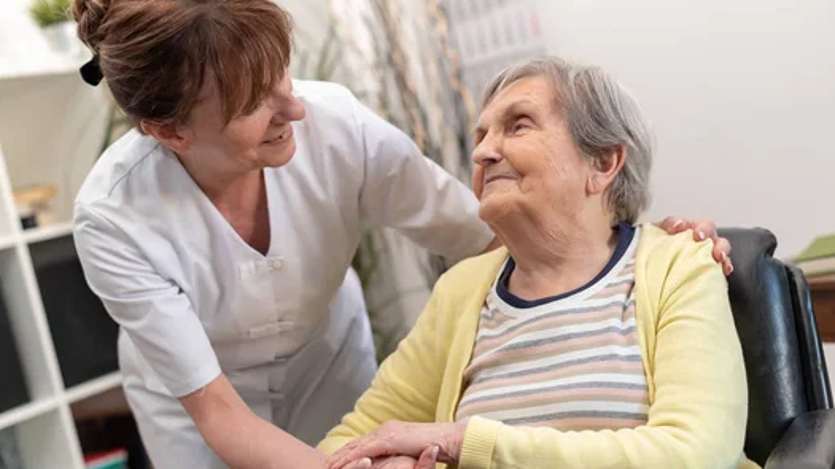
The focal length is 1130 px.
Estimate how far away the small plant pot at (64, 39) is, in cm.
314.1
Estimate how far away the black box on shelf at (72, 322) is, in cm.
306.4
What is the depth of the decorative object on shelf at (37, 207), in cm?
311.3
